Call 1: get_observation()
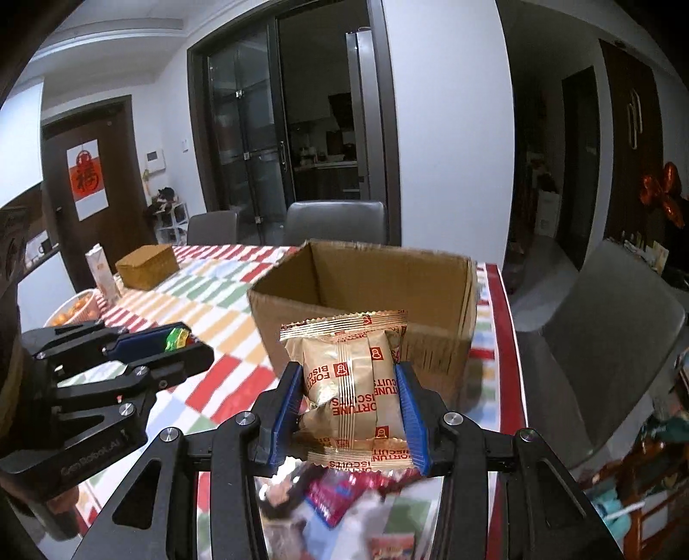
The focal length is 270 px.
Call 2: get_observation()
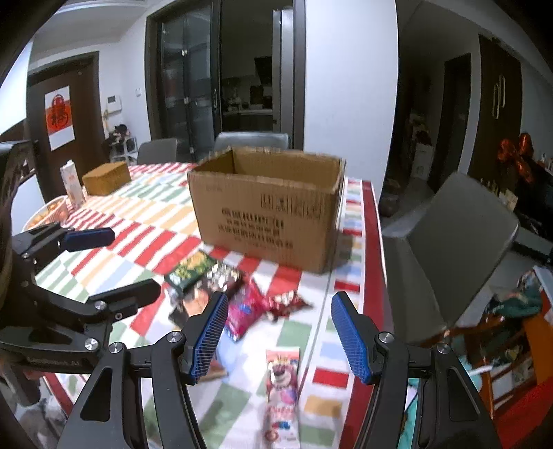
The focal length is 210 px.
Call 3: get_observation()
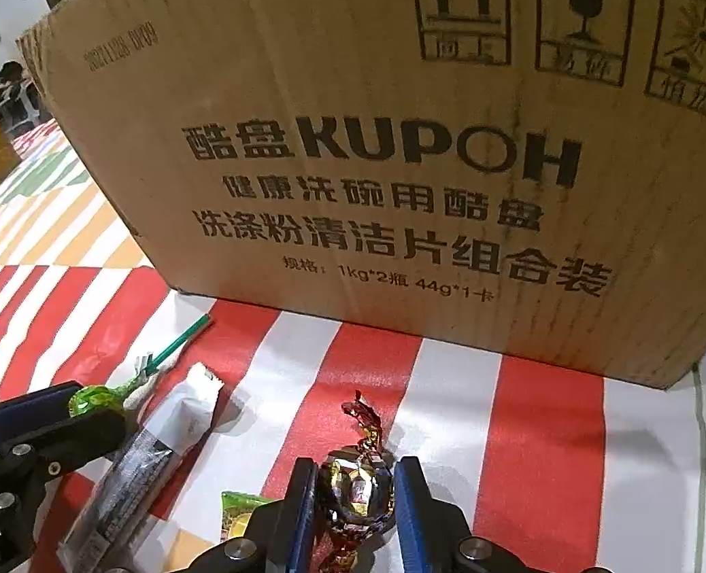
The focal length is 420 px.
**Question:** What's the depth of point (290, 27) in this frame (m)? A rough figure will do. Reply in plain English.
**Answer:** The distance from the camera to point (290, 27) is 0.07 metres.

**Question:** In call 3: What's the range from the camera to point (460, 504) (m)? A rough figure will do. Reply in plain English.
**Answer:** Measured from the camera, point (460, 504) is 0.11 metres away.

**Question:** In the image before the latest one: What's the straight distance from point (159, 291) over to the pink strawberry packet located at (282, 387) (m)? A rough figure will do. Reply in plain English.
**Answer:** The 3D distance between point (159, 291) and the pink strawberry packet located at (282, 387) comes to 0.16 metres.

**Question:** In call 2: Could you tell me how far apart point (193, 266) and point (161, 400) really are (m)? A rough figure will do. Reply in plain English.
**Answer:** The estimated distance from point (161, 400) to point (193, 266) is 0.28 metres.

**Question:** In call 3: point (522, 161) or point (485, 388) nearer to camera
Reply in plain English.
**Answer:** For point (522, 161) versus point (485, 388), closer to the camera is point (522, 161).

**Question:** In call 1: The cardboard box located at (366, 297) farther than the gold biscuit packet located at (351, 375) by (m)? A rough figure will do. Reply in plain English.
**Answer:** Taking the gold biscuit packet located at (351, 375) as the reference, the cardboard box located at (366, 297) is farther away by 0.29 metres.

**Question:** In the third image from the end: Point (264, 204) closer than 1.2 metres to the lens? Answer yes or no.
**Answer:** no

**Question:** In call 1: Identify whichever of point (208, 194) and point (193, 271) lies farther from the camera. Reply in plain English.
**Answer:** Between point (208, 194) and point (193, 271), the one lying at greater depth is point (208, 194).

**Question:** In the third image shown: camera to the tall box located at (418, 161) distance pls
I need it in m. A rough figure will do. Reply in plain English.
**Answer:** The camera's distance to the tall box located at (418, 161) comes out to 0.09 metres.

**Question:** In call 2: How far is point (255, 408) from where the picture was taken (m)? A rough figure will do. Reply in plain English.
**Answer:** The depth of point (255, 408) is 0.17 metres.

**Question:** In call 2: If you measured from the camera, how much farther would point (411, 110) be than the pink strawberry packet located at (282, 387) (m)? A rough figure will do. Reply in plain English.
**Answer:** The additional distance from the camera to point (411, 110), beyond the pink strawberry packet located at (282, 387), is 2.53 metres.

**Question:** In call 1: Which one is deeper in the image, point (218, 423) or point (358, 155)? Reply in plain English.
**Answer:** Between point (358, 155) and point (218, 423), the greater distance from the camera belongs to point (358, 155).

